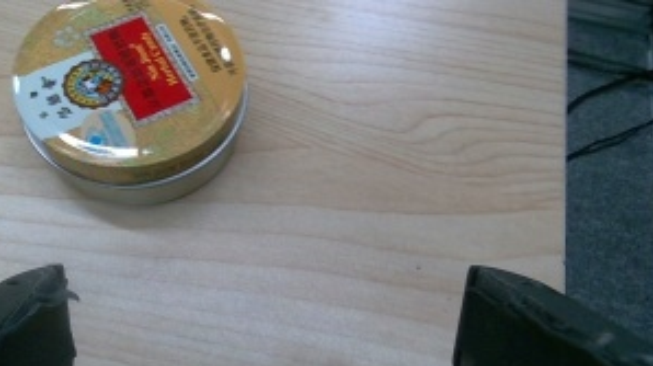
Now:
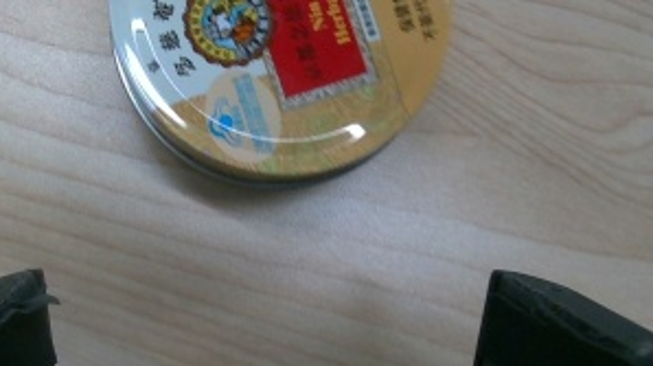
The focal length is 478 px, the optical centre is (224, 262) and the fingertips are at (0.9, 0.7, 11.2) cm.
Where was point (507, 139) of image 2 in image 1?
[332, 146]
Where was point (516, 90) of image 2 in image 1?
[330, 115]
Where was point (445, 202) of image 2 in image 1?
[298, 194]
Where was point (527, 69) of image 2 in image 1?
[334, 101]
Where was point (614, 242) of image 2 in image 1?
[438, 204]
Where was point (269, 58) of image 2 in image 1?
[123, 100]
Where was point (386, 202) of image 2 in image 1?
[251, 200]
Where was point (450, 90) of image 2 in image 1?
[280, 121]
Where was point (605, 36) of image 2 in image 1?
[385, 74]
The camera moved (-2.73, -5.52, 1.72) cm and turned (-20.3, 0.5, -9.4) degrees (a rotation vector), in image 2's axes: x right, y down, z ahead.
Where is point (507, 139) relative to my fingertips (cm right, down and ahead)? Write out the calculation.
Match in image 1: (332, 146)
Lens distortion: small
Corrected for the turn = (332, 146) rotated by (20.3, -0.5, 9.4) degrees = (380, -34)
Shift in y = -34 − 139 = -173 px
Pixels from centre = -34 − 262 = -296 px
Depth = (focal length × move down − pixels from centre × move ahead) / shift = (478 × (-5.52) − (-296) × 1.72) / (-173) = (-2638.56 − (-509.12)) / (-173) = -2129.44 / (-173) = 12.3 cm
Right of the camera = (x − centre x) × depth / focal length = (507 − 224) × 12.3 / 478 = 7.3 cm
Down from the camera = (y − centre y) × depth / focal length = (139 − 262) × 12.3 / 478 = -3.2 cm
From the fingertips = (right, down, depth) − fingertips = (7.3, -3.2, 12.3) − (0.9, 0.7, 11.2) = (6.4, -3.9, 1.1) cm
Between the fingers? no
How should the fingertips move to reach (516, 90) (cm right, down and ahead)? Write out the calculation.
Match in image 1: (330, 115)
Lens distortion: small
Corrected for the turn = (330, 115) rotated by (20.3, -0.5, 9.4) degrees = (388, -77)
Shift in y = -77 − 90 = -167 px
Pixels from centre = -77 − 262 = -339 px
Depth = (focal length × move down − pixels from centre × move ahead) / shift = (478 × (-5.52) − (-339) × 1.72) / (-167) = (-2638.56 − (-583.08)) / (-167) = -2055.48 / (-167) = 12.3 cm
Right of the camera = (x − centre x) × depth / focal length = (516 − 224) × 12.3 / 478 = 7.5 cm
Down from the camera = (y − centre y) × depth / focal length = (90 − 262) × 12.3 / 478 = -4.4 cm
From the fingertips = (right, down, depth) − fingertips = (7.5, -4.4, 12.3) − (0.9, 0.7, 11.2) = (6.6, -5.1, 1.1) cm
Between the fingers? no
